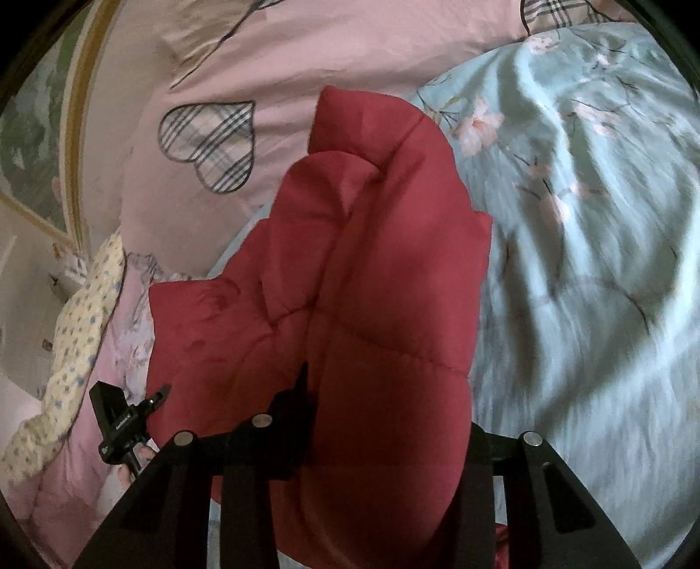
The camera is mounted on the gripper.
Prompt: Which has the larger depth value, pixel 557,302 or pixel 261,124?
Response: pixel 261,124

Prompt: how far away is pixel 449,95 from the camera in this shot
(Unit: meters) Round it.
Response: 0.24

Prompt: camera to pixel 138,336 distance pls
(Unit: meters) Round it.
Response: 0.60

